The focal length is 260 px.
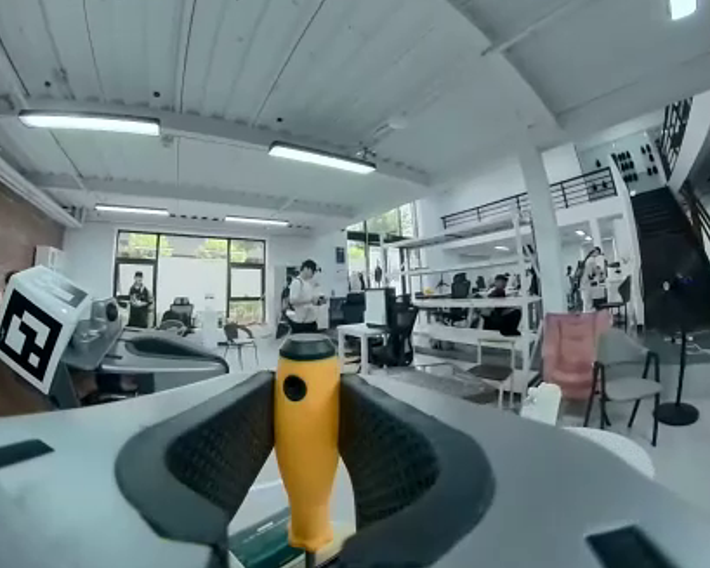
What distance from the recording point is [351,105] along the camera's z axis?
212.3cm

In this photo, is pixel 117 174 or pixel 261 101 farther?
pixel 117 174

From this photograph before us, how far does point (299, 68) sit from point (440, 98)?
131.5 cm

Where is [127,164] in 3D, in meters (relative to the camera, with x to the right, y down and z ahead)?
(-3.006, -1.552, 2.479)

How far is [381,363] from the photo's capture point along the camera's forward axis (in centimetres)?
306.6

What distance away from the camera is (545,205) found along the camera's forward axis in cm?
254.7

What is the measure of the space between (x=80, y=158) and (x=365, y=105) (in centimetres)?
369.2

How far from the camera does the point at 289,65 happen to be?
1.534m

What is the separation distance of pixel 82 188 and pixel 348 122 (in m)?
4.094

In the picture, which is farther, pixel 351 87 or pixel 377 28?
pixel 351 87

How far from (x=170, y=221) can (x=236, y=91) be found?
142.33 inches

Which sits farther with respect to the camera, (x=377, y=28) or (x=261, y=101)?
(x=261, y=101)

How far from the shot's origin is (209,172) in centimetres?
314.0

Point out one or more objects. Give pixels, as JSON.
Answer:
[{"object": "screwdriver", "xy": [306, 445]}]

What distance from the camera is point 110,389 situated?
14.5cm

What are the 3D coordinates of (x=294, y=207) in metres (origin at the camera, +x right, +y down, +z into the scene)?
(-1.090, -1.391, 4.562)

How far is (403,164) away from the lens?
11.350 feet

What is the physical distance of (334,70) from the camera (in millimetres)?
1660
